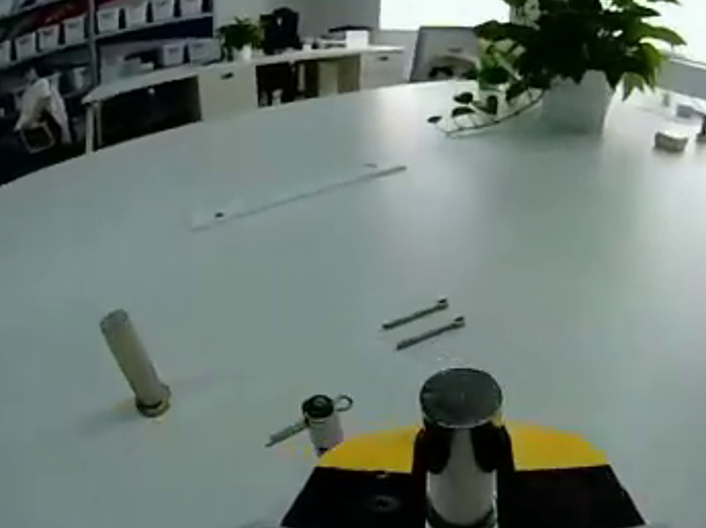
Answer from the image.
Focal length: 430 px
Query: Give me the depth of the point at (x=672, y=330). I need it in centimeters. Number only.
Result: 25
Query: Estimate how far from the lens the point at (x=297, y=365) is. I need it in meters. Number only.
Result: 0.27
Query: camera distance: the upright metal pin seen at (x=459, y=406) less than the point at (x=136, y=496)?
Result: Yes
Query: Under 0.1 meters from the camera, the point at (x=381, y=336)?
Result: No
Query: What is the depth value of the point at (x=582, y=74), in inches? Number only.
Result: 24
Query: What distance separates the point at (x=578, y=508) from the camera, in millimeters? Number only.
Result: 63
